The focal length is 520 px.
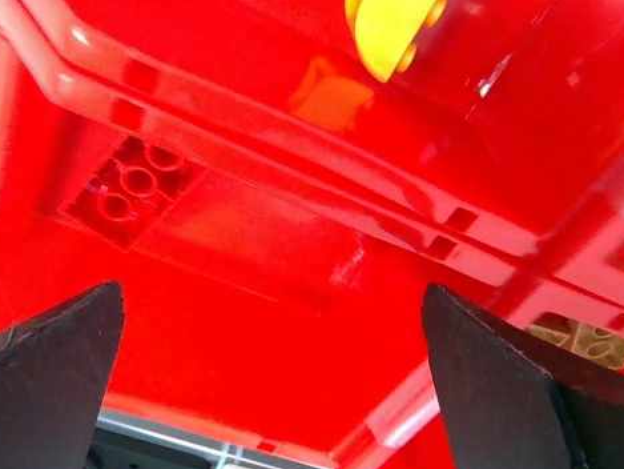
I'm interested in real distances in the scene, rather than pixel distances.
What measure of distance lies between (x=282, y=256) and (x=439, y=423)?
10.3 centimetres

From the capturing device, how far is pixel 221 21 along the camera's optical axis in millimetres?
150

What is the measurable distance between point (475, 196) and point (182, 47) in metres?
0.085

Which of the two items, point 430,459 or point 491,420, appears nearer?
point 491,420

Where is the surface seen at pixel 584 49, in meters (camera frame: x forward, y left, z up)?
(0.162, -0.083, 0.056)

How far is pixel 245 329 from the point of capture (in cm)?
23.0

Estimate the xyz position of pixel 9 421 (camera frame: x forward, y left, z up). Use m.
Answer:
(0.089, 0.053, -0.033)

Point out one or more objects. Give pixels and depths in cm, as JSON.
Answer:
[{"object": "red brick", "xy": [125, 185], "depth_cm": 19.2}]

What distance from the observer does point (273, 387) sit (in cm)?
21.5

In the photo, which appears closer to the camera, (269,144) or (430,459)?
(269,144)

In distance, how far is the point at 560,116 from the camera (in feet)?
0.524

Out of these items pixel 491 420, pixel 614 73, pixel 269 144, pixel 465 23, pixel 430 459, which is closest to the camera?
pixel 491 420

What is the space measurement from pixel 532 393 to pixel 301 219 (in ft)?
0.512

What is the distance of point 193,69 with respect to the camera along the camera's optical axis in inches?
4.60

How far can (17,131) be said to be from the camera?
162 mm

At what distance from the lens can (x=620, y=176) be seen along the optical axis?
134mm

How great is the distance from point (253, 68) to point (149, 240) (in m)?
0.120

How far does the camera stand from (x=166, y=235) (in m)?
0.229
